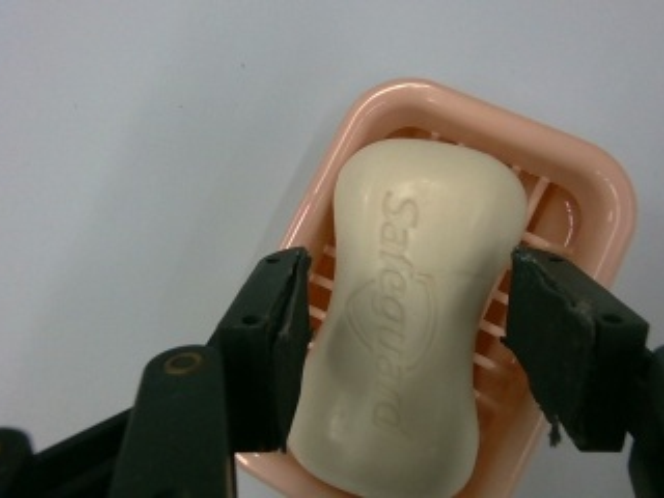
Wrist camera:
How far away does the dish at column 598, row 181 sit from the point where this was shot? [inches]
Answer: That's 4.4 inches.
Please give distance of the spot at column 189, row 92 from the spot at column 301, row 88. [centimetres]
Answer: Roughly 4.6 centimetres.
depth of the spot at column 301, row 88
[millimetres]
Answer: That's 170 millimetres.
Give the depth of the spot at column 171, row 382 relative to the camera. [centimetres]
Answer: About 6.4 centimetres from the camera.
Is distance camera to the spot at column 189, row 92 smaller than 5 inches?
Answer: No
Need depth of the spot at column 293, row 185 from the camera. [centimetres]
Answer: Approximately 16.7 centimetres.
